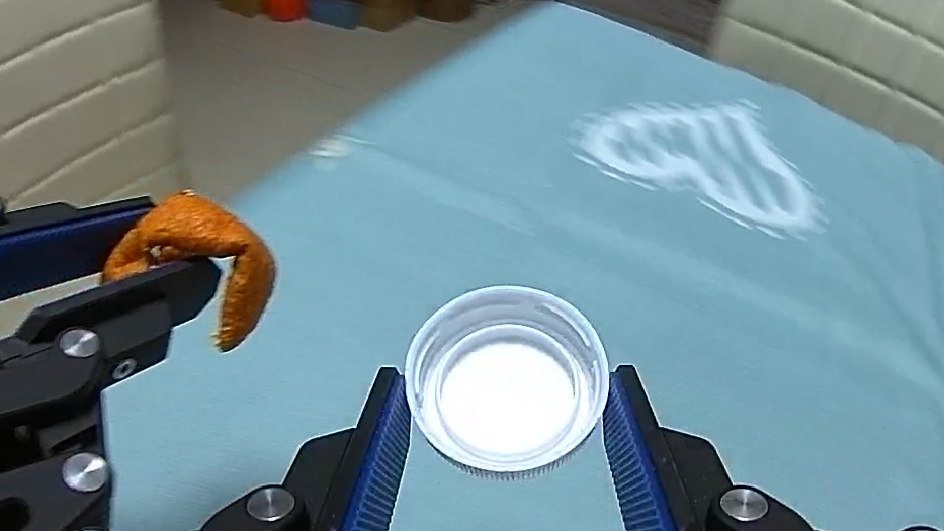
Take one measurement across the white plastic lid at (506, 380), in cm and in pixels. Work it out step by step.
Actual span ~ 3.9 cm
Endpoints: (498, 286), (516, 476)
Span in the image = sqrt((516 - 498)**2 + (476 - 286)**2) = 191 px
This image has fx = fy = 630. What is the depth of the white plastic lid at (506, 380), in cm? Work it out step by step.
Distance = focal length * actual span / span in the image = 630 * 3.9 / 191 = 12.9 cm
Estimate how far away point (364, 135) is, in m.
0.379
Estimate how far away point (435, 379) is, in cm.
12.6
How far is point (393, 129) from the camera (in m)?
0.386
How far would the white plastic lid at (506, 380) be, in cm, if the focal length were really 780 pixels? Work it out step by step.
Distance = focal length * actual span / span in the image = 780 * 3.9 / 191 = 15.9 cm
